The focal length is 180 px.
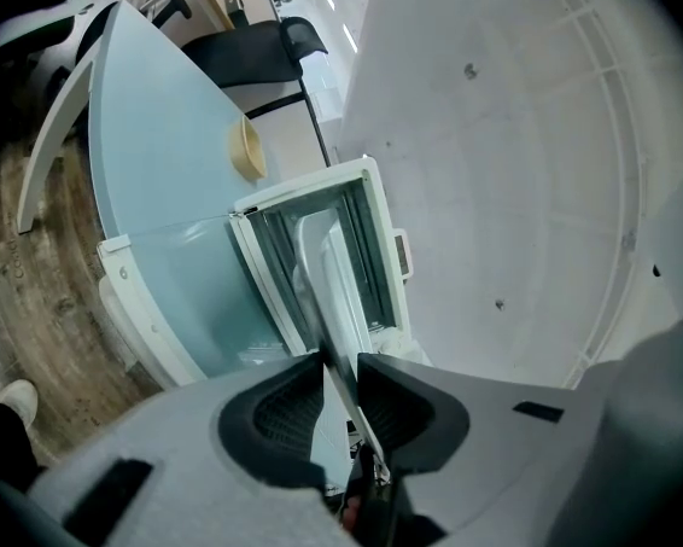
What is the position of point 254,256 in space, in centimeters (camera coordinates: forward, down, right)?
(29.4, -2.8, -15.0)

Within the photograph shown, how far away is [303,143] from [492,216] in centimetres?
338.7

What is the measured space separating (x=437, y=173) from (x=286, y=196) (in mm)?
4358

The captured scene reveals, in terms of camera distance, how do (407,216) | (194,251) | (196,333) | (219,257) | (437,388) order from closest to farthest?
(437,388) → (196,333) → (194,251) → (219,257) → (407,216)

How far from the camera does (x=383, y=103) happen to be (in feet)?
9.922

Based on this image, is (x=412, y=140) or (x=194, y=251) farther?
(x=412, y=140)

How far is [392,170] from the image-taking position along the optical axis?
4583 millimetres

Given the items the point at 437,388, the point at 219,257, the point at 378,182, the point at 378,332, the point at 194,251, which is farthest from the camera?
the point at 378,332

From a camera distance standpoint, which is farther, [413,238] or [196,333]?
[413,238]

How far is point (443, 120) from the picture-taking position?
2.531 m

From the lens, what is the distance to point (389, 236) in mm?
307

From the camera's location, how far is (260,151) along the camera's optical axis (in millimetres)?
428

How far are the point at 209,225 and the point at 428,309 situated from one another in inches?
206.19

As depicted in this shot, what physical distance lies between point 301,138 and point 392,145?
14.702 feet

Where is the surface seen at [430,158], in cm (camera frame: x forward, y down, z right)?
(337.7, -250.9, 197.1)

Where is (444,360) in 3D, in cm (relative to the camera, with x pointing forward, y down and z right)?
(339.5, 185.3, 217.3)

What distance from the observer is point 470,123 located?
2.100 meters

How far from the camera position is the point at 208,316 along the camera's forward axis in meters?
0.188

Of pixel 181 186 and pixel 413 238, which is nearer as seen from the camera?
pixel 181 186

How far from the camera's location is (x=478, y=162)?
7.791ft

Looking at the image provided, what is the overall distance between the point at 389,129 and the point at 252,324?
523.0 centimetres

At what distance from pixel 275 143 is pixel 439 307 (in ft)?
16.750

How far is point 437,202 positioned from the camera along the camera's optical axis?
3844 mm
